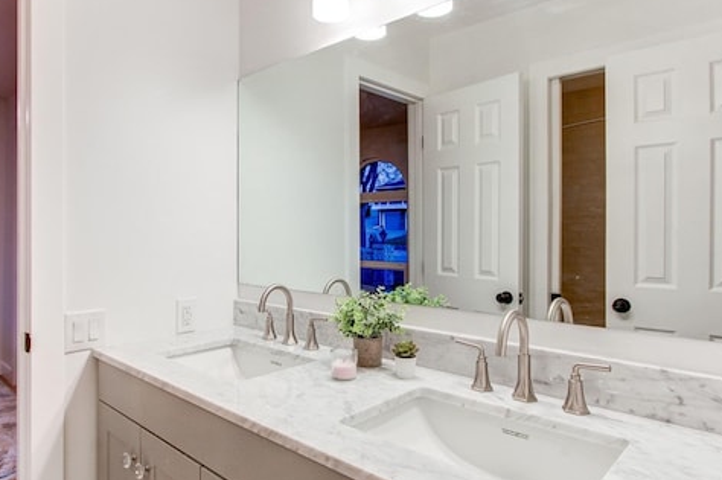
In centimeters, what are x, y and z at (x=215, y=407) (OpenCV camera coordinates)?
(-30, 35, 98)

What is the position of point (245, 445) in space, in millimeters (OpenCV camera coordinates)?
(-228, 404, 931)

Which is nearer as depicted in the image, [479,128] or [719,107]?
[719,107]

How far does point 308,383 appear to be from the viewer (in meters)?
1.15

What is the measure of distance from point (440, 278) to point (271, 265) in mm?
709

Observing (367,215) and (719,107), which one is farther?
(367,215)

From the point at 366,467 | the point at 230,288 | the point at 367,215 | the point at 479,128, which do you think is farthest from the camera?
the point at 230,288

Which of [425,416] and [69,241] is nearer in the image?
[425,416]

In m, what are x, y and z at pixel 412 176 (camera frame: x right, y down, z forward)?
(0.14, -0.18, 1.41)

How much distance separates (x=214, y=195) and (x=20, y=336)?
77cm

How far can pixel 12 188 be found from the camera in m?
3.87

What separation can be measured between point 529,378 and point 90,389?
1242 millimetres

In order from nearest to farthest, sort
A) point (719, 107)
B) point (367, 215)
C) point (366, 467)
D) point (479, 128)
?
point (366, 467) < point (719, 107) < point (479, 128) < point (367, 215)

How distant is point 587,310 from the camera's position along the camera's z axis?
1.11 meters

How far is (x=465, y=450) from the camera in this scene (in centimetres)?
105

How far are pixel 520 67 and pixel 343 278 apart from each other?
79 centimetres

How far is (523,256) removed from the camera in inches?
47.3

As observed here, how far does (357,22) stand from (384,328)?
94cm

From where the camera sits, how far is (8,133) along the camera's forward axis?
3.88m

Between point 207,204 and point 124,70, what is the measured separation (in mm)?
518

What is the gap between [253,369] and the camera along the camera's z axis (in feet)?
5.15

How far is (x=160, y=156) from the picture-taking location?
1.61 m

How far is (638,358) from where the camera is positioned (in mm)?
1033
